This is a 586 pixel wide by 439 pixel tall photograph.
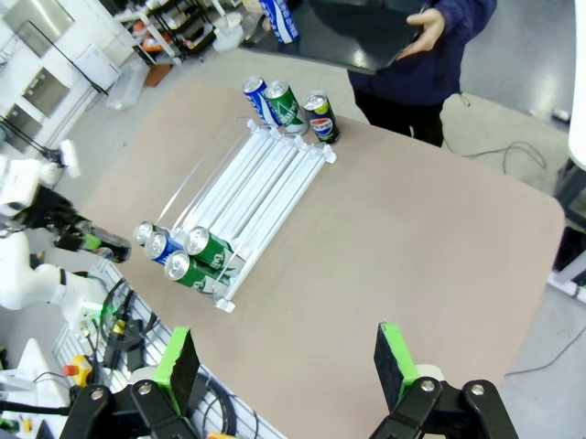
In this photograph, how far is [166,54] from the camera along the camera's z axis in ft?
10.496

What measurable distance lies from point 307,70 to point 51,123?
3.304 metres

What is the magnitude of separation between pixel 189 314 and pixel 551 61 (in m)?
2.458

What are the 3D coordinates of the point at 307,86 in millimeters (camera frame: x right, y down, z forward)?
(92, -949, 2123)

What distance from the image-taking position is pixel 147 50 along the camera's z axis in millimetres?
2940

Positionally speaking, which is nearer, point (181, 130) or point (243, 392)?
point (243, 392)

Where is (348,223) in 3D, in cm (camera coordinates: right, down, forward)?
(10.0, -0.4, 60.1)

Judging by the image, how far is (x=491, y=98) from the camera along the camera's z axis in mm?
1583

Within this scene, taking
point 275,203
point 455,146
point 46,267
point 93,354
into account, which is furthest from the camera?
point 455,146

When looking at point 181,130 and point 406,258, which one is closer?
point 406,258

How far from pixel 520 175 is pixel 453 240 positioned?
4.032 feet

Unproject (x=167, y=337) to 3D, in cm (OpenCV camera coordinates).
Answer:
(-33.7, 29.6, 80.9)

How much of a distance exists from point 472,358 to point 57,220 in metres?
0.678

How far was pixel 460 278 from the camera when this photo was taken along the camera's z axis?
490 mm

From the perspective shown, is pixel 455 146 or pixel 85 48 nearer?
pixel 455 146

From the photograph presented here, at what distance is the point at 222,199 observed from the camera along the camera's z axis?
28.54 inches

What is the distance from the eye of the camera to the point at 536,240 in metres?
0.460

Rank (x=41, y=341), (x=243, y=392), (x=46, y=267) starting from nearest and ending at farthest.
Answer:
(x=243, y=392)
(x=46, y=267)
(x=41, y=341)

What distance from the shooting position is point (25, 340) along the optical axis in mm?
2308

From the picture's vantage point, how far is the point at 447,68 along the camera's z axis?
71.1 centimetres

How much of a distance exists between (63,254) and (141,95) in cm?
175.4

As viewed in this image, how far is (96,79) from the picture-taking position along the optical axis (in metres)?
3.225

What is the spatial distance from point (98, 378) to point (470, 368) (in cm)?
98.7
